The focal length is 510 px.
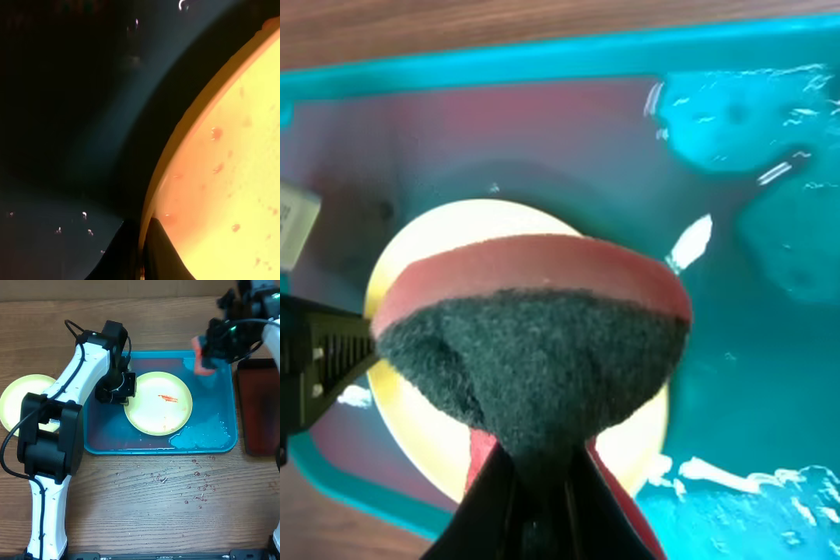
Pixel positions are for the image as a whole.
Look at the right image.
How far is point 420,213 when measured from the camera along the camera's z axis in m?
0.299

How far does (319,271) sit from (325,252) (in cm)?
1.6

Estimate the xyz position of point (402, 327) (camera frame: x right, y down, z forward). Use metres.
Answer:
(-0.025, 0.007, 0.079)

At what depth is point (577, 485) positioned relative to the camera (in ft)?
0.242

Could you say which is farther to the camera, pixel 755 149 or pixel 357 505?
pixel 357 505

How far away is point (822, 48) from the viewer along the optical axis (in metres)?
0.198

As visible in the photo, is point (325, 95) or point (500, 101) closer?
point (500, 101)

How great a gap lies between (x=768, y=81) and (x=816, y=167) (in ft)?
0.132

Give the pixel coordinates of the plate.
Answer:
[411, 255]

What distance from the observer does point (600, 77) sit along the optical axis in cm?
23.7

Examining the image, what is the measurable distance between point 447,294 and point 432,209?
23.1 cm

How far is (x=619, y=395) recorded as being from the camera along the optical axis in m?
0.082

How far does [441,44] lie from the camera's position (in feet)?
0.892

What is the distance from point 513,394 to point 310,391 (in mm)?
208

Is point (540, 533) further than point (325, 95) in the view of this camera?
No

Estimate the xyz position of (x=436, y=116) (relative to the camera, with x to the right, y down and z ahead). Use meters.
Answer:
(-0.070, -0.092, 0.280)

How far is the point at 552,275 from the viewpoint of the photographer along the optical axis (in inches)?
2.97

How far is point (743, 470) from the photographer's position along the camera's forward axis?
24.8 cm
